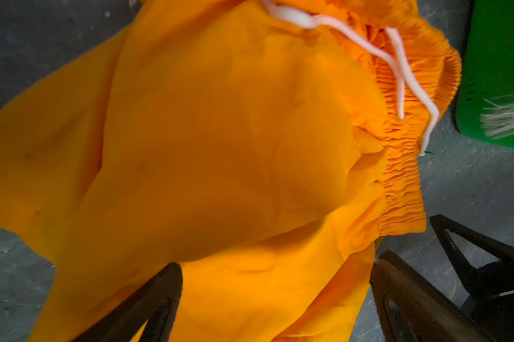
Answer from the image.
Input: Need to align with the white drawstring at pixel (298, 17): what's my horizontal and vertical correction?
(A) right by 13 mm, up by 108 mm
(B) right by 13 mm, down by 108 mm
Output: (A) right by 13 mm, up by 108 mm
Input: Determine if the green perforated plastic basket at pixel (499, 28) is positioned left of the end effector.
(A) Yes
(B) No
Output: (B) No
Input: Is the green perforated plastic basket beyond where the jaws end up after a 90 mm advance along their pointing direction?
(A) Yes
(B) No
Output: (A) Yes
Input: In the direction the gripper is pointing, how far off is the white drawstring at pixel (298, 17)?
(A) 137 mm
(B) 72 mm
Output: (B) 72 mm
